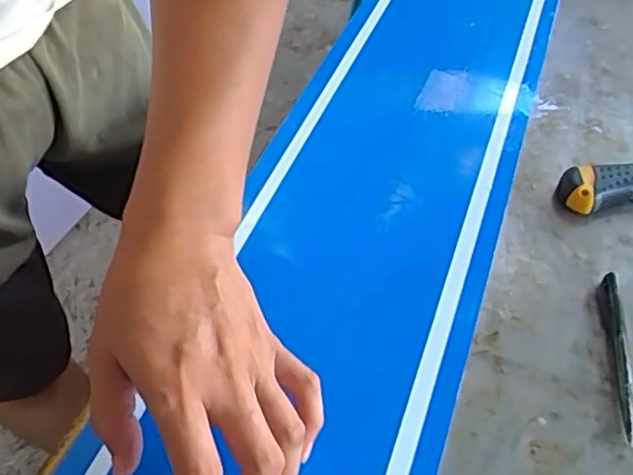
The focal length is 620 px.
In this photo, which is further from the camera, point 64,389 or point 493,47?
point 64,389

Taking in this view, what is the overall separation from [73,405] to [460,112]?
1.774ft

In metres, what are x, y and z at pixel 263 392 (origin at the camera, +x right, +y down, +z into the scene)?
(-0.026, 0.078, 0.308)

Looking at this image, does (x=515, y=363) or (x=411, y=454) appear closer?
(x=411, y=454)

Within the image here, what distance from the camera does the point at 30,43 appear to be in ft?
1.629

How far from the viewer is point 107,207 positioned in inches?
28.61

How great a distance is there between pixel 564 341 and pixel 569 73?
0.307m

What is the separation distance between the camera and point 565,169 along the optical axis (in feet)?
1.678

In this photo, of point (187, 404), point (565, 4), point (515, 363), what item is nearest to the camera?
point (187, 404)

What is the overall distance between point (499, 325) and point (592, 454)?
0.100 metres

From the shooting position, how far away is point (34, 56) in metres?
0.504

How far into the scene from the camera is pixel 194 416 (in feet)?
0.934

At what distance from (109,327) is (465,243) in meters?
0.267

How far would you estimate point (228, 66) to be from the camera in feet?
1.080

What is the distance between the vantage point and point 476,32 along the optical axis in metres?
0.668

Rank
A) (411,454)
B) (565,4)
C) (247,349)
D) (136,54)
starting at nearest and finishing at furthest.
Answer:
(247,349) < (411,454) < (136,54) < (565,4)

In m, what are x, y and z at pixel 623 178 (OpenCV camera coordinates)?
(0.250, -0.047, 0.493)

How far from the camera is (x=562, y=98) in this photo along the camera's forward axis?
0.574 m

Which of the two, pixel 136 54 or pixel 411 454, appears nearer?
pixel 411 454

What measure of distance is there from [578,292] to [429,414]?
0.514 ft

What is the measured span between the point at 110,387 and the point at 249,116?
0.529ft

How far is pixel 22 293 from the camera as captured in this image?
633 mm

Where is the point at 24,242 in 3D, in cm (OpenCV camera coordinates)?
(-27.1, 0.6, 58.7)
